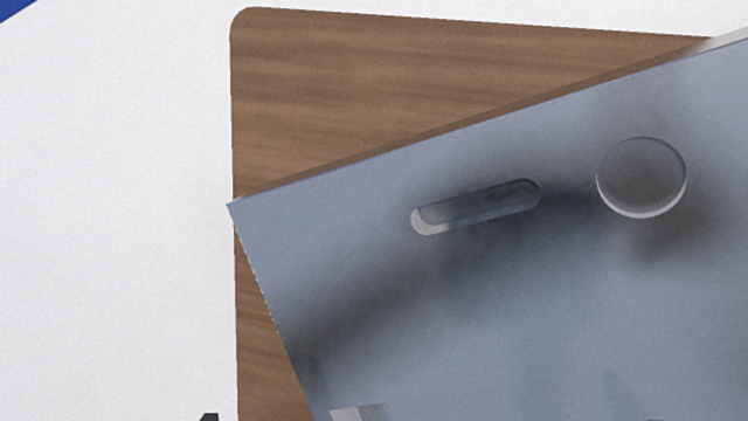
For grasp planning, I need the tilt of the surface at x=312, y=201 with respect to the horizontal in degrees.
approx. 0°

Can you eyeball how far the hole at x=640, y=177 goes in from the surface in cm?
approx. 0.4 cm

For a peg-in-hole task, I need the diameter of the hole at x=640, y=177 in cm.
approx. 2.2 cm

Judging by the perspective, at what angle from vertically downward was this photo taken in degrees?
approx. 26°

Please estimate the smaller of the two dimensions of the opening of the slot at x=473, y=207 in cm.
approx. 0.9 cm

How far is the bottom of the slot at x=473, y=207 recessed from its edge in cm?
approx. 0.9 cm

